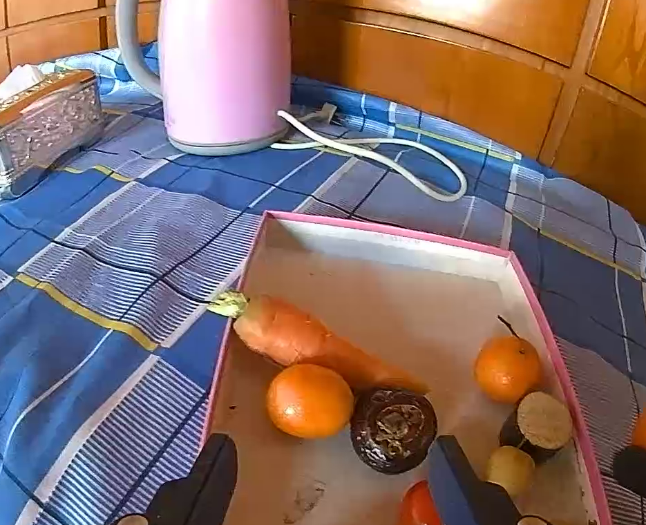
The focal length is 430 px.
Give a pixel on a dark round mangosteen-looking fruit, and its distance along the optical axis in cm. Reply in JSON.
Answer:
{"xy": [391, 430], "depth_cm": 17.8}

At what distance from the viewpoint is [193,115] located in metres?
0.419

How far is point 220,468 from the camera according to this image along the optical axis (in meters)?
0.096

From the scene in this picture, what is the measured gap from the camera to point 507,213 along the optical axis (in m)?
0.410

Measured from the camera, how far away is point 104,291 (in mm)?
266

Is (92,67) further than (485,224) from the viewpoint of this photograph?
Yes

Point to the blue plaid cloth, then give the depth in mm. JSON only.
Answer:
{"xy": [9, 333], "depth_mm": 223}

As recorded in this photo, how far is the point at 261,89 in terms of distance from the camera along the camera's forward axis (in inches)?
16.57

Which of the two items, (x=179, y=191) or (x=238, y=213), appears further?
(x=179, y=191)

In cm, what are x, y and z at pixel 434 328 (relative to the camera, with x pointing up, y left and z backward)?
(-4.1, -7.2, -26.5)

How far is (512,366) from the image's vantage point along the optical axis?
0.211 m

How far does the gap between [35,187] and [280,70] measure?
0.959 ft

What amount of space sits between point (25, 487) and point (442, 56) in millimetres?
587

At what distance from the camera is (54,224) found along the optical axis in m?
0.329

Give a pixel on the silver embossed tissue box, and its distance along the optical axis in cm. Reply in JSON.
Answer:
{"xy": [26, 129], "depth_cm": 35.9}

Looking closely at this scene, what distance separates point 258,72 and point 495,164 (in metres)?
0.317

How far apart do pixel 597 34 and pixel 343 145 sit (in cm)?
36.4

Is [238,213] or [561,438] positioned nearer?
[561,438]

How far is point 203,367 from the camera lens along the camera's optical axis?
0.222m

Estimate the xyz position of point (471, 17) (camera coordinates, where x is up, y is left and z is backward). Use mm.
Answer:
(316, -180, -448)

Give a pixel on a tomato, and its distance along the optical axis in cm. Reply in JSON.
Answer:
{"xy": [416, 517], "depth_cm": 14.8}

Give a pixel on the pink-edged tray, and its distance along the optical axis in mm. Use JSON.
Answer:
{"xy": [403, 298], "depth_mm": 282}

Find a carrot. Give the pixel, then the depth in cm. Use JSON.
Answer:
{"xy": [300, 336], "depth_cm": 20.1}
